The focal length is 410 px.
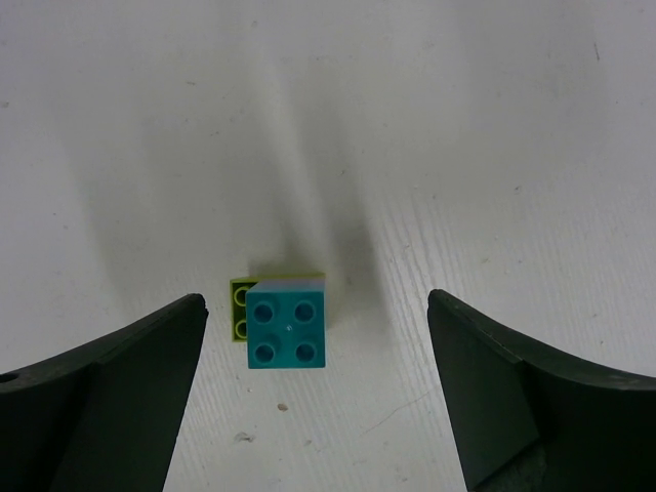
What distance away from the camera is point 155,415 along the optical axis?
10.6 cm

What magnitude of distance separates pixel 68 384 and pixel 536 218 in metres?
0.215

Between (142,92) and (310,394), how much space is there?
0.184 meters

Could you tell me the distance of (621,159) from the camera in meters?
0.211

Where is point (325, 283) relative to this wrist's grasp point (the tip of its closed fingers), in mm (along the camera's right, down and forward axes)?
(3, -1, 67)

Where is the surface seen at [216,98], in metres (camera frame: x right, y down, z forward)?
(-0.059, -0.078, 0.211)

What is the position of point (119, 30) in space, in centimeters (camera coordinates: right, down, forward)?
(-11.0, -11.4, 20.9)

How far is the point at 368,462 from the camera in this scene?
223 millimetres

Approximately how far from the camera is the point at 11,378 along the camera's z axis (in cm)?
7.6

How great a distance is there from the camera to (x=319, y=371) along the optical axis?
0.722 ft

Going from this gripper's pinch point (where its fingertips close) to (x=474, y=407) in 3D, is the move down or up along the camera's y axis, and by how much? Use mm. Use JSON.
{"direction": "down", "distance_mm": 21}

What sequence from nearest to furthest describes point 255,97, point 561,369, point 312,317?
point 561,369
point 312,317
point 255,97

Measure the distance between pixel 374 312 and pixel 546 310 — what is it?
0.305 feet

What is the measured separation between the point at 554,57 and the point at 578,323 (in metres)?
0.141

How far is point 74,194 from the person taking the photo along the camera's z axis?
0.215m

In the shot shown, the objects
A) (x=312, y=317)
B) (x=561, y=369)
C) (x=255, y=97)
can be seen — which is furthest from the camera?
(x=255, y=97)

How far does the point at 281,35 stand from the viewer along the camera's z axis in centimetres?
20.8

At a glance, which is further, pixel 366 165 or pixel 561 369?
pixel 366 165

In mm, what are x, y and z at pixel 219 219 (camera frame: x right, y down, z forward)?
(-58, -15, 215)

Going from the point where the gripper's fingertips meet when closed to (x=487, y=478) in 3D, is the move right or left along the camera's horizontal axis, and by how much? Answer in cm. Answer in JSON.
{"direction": "right", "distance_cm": 4.2}

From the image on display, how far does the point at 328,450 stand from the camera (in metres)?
0.223

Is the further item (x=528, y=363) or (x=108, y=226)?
(x=108, y=226)

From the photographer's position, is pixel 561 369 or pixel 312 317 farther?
pixel 312 317

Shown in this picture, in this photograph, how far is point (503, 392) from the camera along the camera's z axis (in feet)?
0.276

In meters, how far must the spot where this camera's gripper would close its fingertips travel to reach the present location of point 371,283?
0.073

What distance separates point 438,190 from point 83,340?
0.209 m

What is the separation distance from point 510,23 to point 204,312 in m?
0.206
